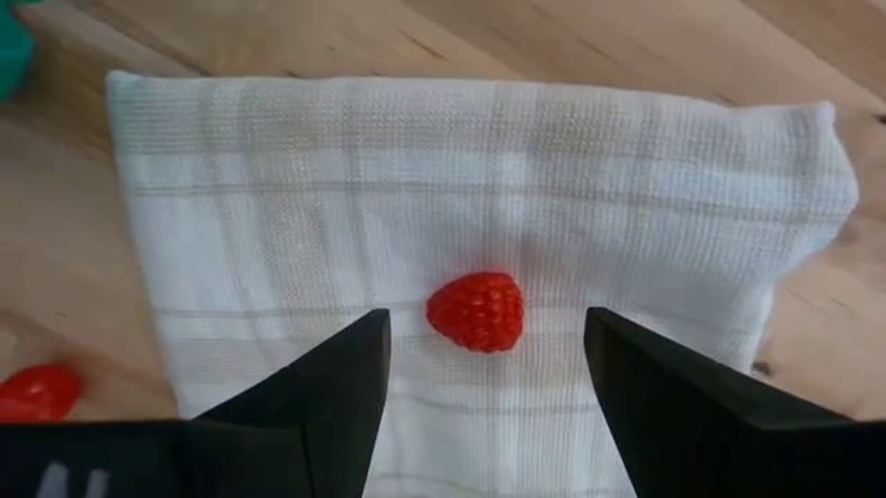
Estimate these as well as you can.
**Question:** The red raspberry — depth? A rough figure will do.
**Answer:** I'd say 125 mm.

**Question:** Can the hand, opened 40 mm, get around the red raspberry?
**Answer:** yep

